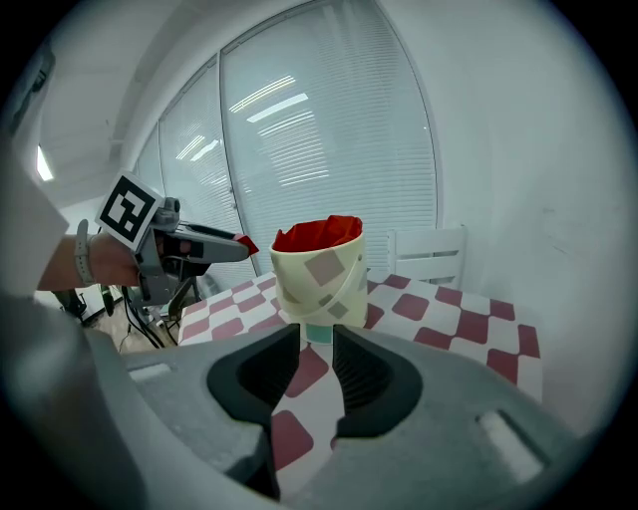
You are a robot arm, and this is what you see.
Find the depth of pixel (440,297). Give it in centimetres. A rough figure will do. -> 30 centimeters
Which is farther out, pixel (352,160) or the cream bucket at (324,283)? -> pixel (352,160)
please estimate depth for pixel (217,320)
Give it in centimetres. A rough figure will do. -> 36 centimeters
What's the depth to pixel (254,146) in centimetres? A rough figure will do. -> 72 centimeters
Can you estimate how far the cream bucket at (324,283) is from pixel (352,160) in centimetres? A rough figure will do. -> 63 centimeters
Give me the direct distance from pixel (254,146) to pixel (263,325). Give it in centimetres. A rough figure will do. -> 90 centimeters
